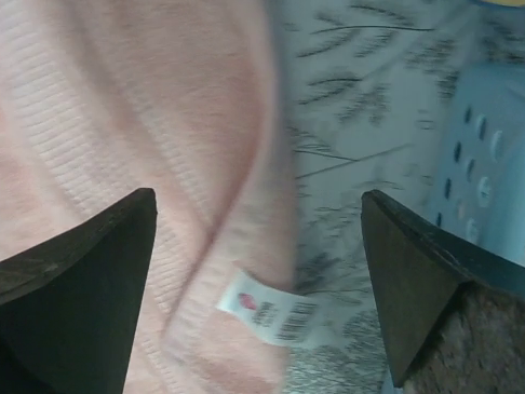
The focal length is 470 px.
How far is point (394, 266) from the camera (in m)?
0.112
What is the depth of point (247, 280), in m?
0.222
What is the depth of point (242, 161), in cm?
20.0
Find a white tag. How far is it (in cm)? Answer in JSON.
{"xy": [283, 315], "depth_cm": 22.7}
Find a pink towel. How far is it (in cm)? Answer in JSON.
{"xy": [38, 63], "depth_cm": 19.0}
